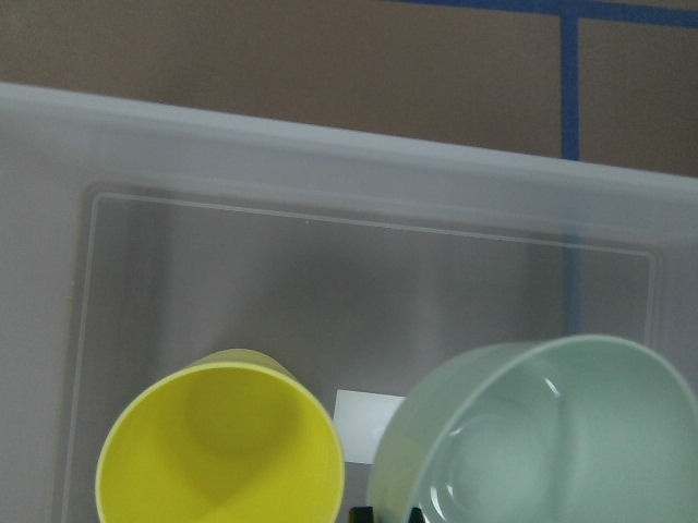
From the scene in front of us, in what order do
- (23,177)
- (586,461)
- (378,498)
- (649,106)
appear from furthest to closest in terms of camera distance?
(649,106) > (23,177) > (586,461) > (378,498)

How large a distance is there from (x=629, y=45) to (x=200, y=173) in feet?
0.780

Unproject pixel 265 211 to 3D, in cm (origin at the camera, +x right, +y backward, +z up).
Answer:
(-4.1, -24.6, 2.6)

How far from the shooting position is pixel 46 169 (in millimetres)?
233

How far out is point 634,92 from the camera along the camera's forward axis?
274 millimetres

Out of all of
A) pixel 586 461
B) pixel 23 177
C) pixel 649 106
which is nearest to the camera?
pixel 586 461

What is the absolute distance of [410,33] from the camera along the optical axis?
10.10 inches

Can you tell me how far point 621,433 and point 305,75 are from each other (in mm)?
210

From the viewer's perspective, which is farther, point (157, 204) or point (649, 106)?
point (649, 106)

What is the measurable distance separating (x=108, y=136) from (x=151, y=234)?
0.158 feet

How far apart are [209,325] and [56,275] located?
73mm

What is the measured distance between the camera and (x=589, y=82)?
27.1cm

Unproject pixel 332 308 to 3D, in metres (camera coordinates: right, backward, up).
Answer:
(-0.009, -0.251, -0.022)

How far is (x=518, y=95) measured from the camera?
26.5 centimetres

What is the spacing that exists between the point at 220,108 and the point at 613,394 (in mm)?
212

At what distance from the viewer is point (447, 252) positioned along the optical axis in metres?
0.259

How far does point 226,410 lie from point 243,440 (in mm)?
16

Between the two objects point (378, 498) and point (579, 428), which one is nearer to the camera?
point (378, 498)

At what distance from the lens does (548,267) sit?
0.267 m

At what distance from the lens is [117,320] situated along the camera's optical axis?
9.33 inches

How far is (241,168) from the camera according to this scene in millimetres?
244

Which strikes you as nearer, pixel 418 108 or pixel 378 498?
pixel 378 498

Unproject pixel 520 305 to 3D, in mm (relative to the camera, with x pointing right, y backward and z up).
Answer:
(89, -265, -21)
